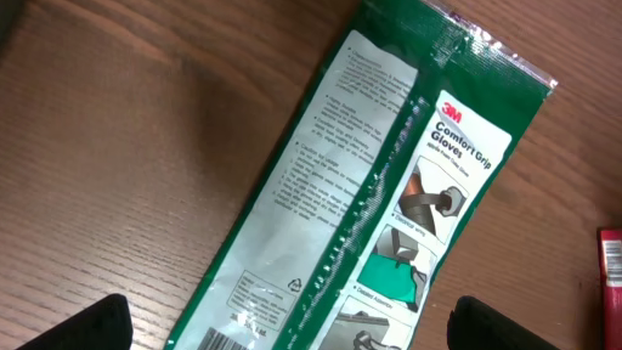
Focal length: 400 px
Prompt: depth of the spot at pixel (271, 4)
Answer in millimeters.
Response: Roughly 242 mm.

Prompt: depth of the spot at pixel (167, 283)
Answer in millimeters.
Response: Roughly 224 mm.

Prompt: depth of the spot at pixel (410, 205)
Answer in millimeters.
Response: Roughly 243 mm.

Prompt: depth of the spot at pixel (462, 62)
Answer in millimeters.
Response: Roughly 258 mm.

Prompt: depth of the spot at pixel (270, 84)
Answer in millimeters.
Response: Roughly 241 mm.

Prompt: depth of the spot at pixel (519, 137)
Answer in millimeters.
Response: Roughly 271 mm.

